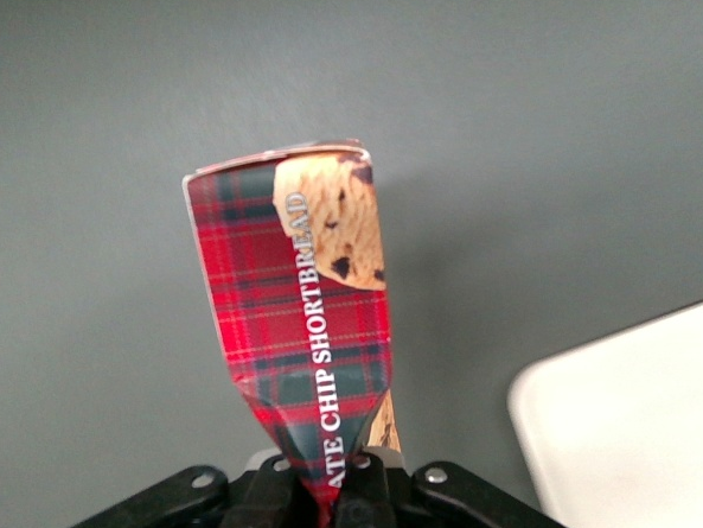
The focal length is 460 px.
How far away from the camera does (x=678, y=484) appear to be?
1.194 feet

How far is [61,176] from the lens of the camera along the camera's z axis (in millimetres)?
336

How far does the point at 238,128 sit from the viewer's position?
1.072 feet

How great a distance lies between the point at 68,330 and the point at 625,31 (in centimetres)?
45.8

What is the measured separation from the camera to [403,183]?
0.332 meters

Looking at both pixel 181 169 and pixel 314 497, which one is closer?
pixel 314 497

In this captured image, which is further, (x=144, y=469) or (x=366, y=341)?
(x=144, y=469)

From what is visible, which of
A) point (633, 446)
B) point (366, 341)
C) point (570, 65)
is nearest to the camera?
point (366, 341)

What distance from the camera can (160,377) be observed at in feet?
1.180

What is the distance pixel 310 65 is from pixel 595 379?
318 millimetres

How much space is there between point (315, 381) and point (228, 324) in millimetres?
24

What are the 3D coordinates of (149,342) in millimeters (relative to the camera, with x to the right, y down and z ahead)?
(-155, 60, 355)

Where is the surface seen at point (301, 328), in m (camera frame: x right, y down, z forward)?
(-0.011, 0.015, 0.107)

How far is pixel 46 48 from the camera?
1.059 feet

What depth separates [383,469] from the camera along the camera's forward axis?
113mm

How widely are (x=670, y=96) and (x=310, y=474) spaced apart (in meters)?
0.356

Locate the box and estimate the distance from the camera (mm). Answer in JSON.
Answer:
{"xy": [302, 326], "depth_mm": 107}

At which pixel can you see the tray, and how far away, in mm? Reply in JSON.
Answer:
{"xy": [644, 422], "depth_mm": 357}

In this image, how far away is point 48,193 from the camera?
0.338 metres
